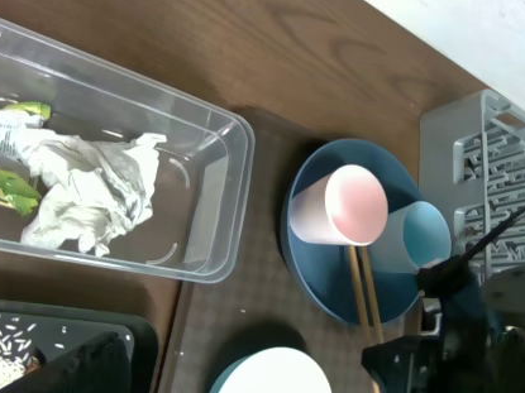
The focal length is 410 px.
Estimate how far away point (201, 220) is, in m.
0.361
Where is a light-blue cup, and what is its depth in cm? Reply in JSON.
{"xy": [411, 245], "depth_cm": 45.4}
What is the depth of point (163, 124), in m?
0.344
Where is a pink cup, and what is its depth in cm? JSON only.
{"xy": [338, 217], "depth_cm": 37.6}
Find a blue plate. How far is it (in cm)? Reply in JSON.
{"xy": [319, 264], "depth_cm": 45.1}
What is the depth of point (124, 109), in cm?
32.8
